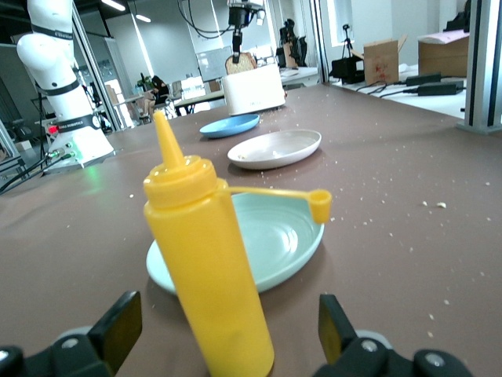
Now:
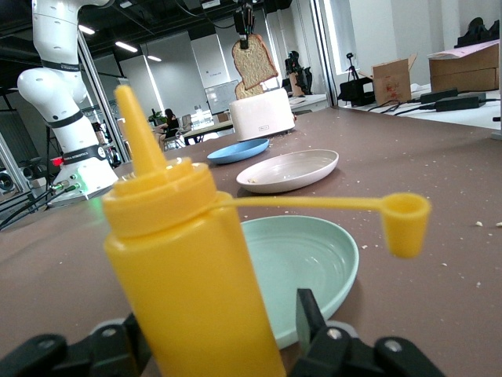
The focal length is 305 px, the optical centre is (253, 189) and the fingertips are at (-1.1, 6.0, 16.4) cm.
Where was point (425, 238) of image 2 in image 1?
[381, 214]
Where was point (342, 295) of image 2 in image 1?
[307, 254]
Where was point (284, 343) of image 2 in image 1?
[260, 288]
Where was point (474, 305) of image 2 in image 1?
[404, 264]
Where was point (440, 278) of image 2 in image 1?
[385, 244]
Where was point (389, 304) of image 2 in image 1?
[344, 263]
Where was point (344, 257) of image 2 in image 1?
[314, 226]
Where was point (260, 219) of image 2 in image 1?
[247, 193]
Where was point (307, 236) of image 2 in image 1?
[286, 209]
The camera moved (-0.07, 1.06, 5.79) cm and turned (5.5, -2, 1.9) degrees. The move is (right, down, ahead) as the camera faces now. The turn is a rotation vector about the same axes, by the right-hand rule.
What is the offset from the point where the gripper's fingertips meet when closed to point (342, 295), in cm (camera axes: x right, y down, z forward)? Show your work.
Match in image 1: (307, 254)
Lens distortion: small
Without the rotation = (307, 254) rotated by (-5.5, 2, -1.9) degrees = (322, 284)
Parallax in x = 322 − 342 = -20 px
Pixels from centre = 322 − 253 = 69 px
Depth = (focal length × move right − pixels from centre × move ahead) ÷ parallax = (305 × (-0.07) − 69 × 5.79) ÷ (-20) = (-21.35 − 399.51) ÷ (-20) = -420.86 ÷ (-20) = 21.0 cm
Right of the camera = (x − centre x) × depth ÷ focal length = (342 − 253) × 21.0 ÷ 305 = 6.1 cm
Down from the camera = (y − centre y) × depth ÷ focal length = (295 − 189) × 21.0 ÷ 305 = 7.3 cm
Offset = (right, down, depth) − fingertips = (6.1, 7.3, 21.0) − (-1.1, 6.0, 16.4) = (7.2, 1.3, 4.6) cm
Would closing now pinch that exact spot? no
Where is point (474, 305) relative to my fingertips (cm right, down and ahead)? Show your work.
Match in image 1: (404, 264)
Lens distortion: small
Without the rotation = (404, 264) rotated by (-5.5, 2, -1.9) degrees = (425, 292)
Parallax in x = 425 − 474 = -49 px
Pixels from centre = 425 − 253 = 172 px
Depth = (focal length × move right − pixels from centre × move ahead) ÷ parallax = (305 × (-0.07) − 172 × 5.79) ÷ (-49) = (-21.35 − 995.88) ÷ (-49) = -1017.23 ÷ (-49) = 20.8 cm
Right of the camera ≈ 15.3 cm
Down from the camera ≈ 8.0 cm
Offset = (right, down, depth) − fingertips = (15.3, 8.0, 20.8) − (-1.1, 6.0, 16.4) = (16.4, 2.0, 4.4) cm
Would closing now pinch that exact spot? no
